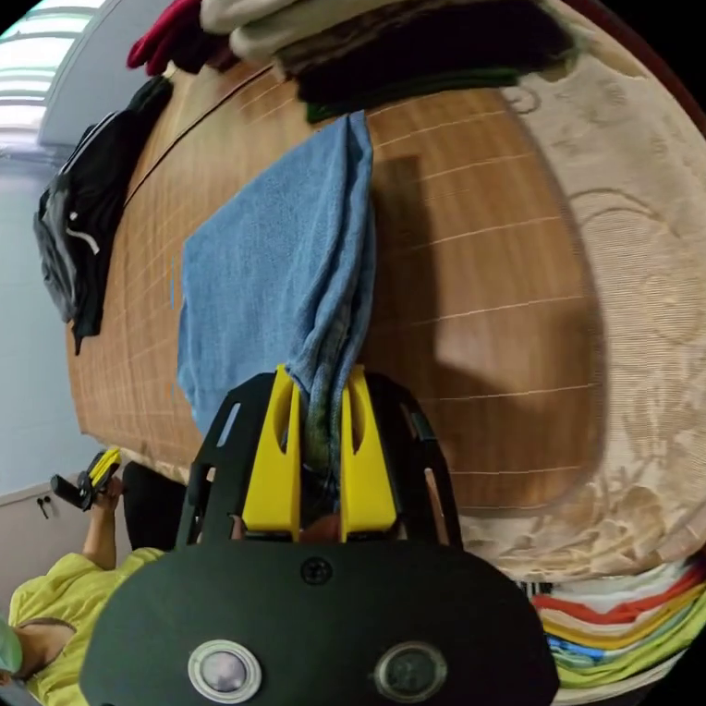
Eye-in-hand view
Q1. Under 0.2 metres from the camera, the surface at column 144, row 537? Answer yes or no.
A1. no

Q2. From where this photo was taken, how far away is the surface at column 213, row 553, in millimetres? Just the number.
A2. 40

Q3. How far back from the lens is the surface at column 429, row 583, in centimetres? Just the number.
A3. 3.9

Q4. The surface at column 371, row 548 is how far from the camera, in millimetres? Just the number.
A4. 46

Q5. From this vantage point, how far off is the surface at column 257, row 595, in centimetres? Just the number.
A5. 3.4

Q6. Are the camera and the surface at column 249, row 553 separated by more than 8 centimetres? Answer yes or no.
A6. no

